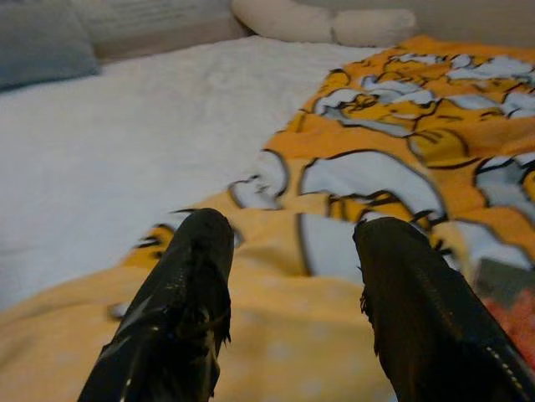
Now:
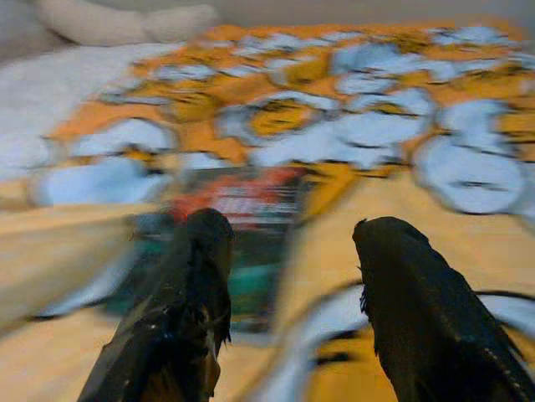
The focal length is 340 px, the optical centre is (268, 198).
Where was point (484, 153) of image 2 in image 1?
out of view
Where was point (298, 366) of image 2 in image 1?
out of view
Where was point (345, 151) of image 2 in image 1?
out of view
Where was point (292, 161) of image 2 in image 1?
out of view
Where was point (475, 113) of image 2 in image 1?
out of view
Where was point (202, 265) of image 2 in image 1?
on the gripper
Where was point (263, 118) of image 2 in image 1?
out of view
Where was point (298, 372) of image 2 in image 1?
out of view
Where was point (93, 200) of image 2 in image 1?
hidden
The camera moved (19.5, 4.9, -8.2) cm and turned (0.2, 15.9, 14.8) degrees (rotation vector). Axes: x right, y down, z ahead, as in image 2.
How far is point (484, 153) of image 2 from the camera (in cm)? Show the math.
Same point in image 1: out of view, so can't triangulate
Depth by eye ≈ 38.2 cm
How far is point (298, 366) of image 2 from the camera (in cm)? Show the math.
Same point in image 1: out of view, so can't triangulate
Depth by eye ≈ 21.1 cm
